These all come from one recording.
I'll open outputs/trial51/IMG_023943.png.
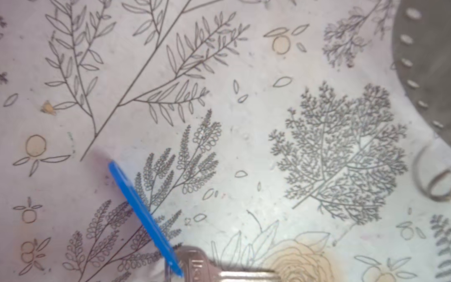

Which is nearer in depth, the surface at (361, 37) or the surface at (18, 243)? surface at (18, 243)
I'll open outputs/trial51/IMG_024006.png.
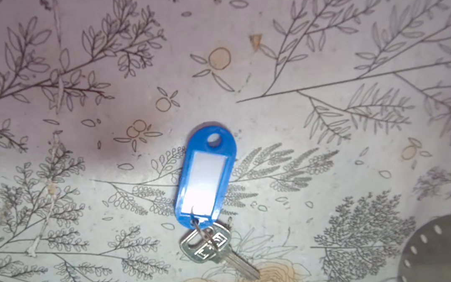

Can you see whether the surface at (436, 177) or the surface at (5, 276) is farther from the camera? surface at (436, 177)
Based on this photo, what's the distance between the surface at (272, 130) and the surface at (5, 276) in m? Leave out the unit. 0.143
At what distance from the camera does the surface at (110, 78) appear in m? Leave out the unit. 0.101
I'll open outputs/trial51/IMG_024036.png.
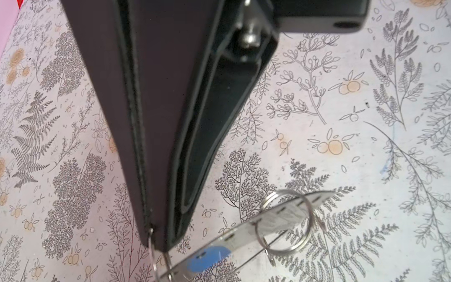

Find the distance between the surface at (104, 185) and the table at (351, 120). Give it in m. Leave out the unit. 0.275
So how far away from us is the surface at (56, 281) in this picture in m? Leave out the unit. 0.304
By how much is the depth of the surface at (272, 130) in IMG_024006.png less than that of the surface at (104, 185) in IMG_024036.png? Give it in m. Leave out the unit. 0.199
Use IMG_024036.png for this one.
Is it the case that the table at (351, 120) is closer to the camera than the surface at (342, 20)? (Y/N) N
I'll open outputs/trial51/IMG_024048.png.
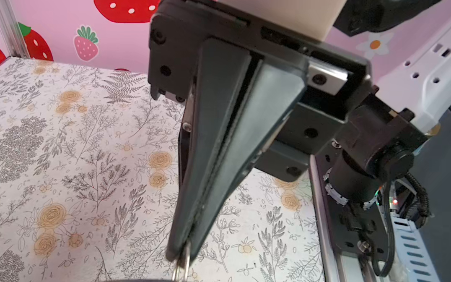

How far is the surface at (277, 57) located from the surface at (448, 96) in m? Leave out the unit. 0.309
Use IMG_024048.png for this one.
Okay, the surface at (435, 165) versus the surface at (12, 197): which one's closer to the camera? surface at (12, 197)
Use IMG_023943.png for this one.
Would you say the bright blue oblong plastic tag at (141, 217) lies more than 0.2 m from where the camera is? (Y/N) N
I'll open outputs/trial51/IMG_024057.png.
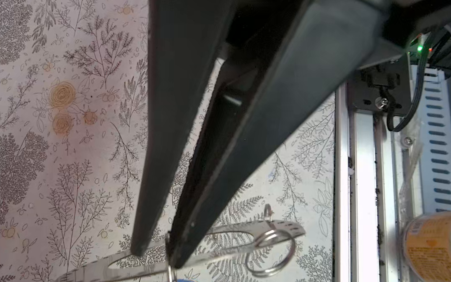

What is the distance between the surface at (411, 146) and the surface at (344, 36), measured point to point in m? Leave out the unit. 0.371
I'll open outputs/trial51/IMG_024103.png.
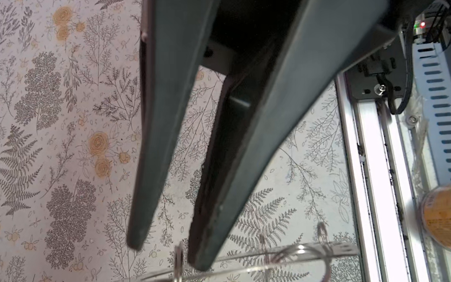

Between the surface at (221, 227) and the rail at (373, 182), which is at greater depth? rail at (373, 182)
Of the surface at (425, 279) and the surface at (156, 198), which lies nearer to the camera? surface at (156, 198)
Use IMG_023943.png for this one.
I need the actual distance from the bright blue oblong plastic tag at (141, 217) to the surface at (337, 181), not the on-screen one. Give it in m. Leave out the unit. 0.087
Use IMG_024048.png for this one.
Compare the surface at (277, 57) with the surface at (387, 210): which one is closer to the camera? surface at (277, 57)
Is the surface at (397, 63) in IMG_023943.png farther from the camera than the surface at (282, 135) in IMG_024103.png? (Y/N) Y
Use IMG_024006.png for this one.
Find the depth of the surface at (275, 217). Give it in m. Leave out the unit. 0.151
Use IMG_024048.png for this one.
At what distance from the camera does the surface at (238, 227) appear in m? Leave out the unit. 0.399
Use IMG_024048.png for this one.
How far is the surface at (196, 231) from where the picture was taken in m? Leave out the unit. 0.097
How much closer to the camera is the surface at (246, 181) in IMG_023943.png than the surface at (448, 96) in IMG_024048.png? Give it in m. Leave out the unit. 0.223
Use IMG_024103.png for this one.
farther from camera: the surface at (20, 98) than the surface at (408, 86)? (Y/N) Y
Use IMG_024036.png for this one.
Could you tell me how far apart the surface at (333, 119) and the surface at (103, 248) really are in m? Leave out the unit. 0.273
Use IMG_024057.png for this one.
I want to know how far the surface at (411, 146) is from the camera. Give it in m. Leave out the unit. 0.385
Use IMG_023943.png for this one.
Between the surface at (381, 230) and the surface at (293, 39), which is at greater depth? surface at (381, 230)
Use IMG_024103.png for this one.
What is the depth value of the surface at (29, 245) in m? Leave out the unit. 0.404
